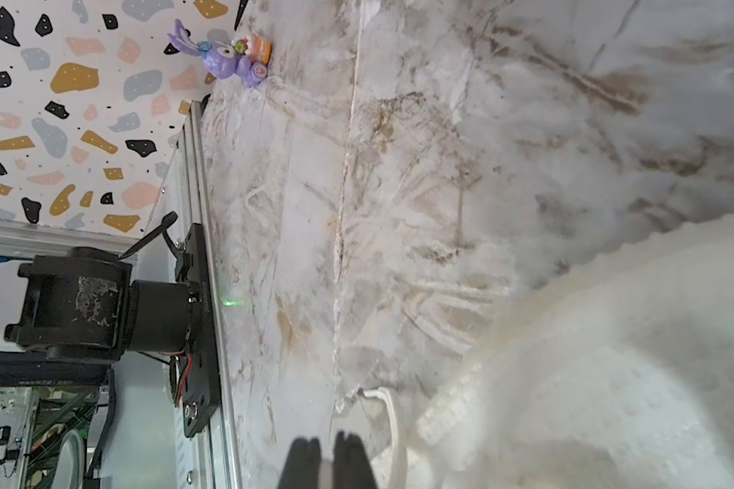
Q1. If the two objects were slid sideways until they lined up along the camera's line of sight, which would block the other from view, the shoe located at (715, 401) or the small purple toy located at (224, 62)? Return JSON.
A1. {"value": "the shoe"}

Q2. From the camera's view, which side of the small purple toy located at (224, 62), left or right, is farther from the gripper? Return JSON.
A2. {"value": "left"}

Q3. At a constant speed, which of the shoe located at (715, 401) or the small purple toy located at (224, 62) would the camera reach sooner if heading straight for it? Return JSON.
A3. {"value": "the shoe"}

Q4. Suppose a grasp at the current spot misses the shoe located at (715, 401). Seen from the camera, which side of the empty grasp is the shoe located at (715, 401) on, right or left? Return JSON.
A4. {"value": "right"}

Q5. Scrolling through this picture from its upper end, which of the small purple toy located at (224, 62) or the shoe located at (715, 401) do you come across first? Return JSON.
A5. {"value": "the small purple toy"}

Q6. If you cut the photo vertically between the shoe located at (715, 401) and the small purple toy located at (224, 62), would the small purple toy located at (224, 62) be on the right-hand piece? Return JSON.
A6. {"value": "no"}

